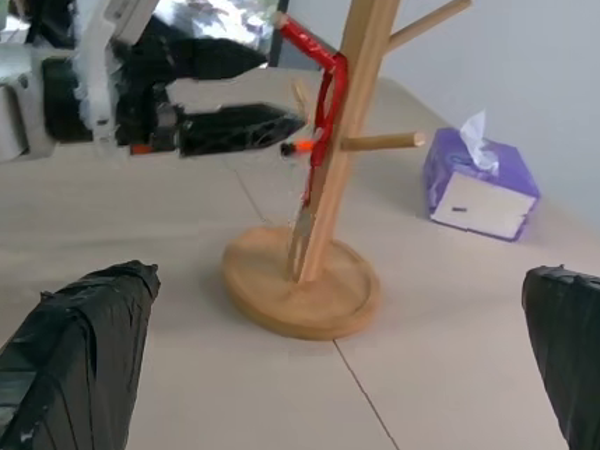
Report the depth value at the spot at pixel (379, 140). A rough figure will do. Close to 32 cm.
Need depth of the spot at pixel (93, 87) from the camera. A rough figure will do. The depth is 29 cm.
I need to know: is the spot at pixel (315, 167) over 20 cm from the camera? Yes
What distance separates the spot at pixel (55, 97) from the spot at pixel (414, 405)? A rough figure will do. ~29 cm
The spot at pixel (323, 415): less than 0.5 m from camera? Yes
